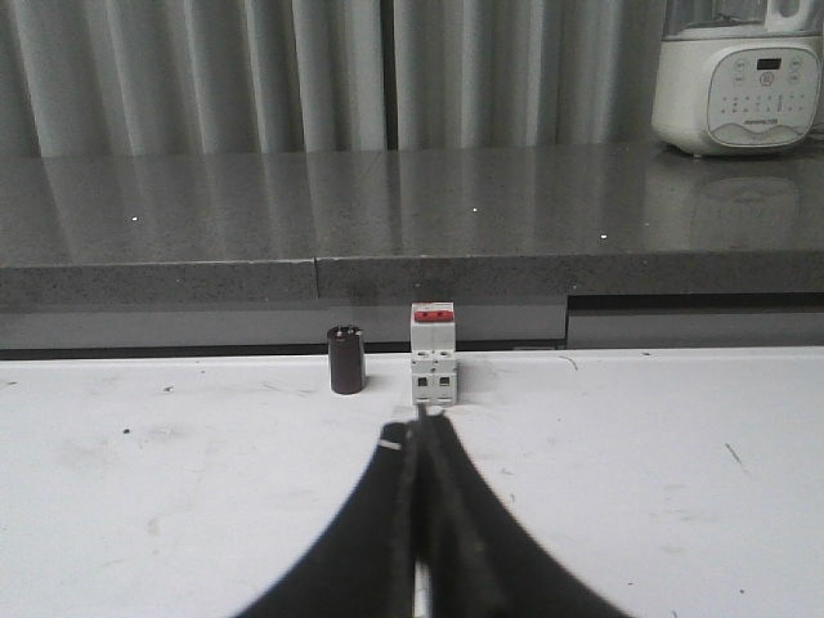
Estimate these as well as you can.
Question: With axes x right, y down, z forward, give the vector in mm that goes from the camera to the breaker.
Answer: 21, 46, 507

Question: Tell me the x, y and z of the dark cylinder as seen from the camera, in mm, with x right, y down, z forward.
Answer: -51, 54, 523

